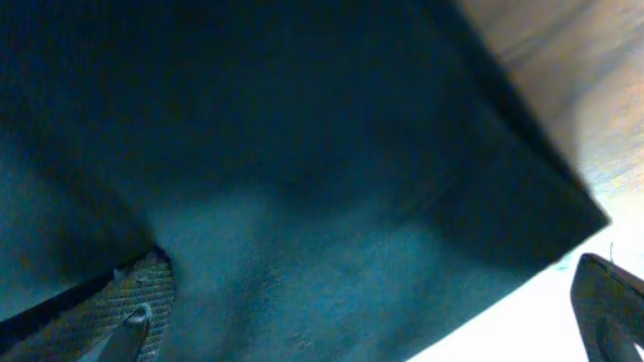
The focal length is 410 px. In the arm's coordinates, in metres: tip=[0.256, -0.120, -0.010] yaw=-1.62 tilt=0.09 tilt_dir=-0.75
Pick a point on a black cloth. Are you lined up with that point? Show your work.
Black cloth: at (244, 88)
Going straight down, the gripper lands at: (370, 271)
Offset right in the picture ≈ -0.024 m
Offset up in the picture ≈ 0.047 m
Picture right, in the arm's axes = (cos(yaw), sin(yaw)) = (cos(-1.62), sin(-1.62)) = (-0.049, -0.999)
Picture up, in the arm's axes = (-sin(yaw), cos(yaw)) = (0.999, -0.049)
Move = offset right × picture right + offset up × picture up = -0.024 × (-0.049, -0.999) + 0.047 × (0.999, -0.049) = (0.048, 0.022) m
Target = tip + move = (0.256, -0.120) + (0.048, 0.022) = (0.304, -0.098) m
Distance to move = √(0.048² + 0.022²) = 0.053 m
Lined up (within 0.02 m)? 0.053 ≥ 0.02, so no
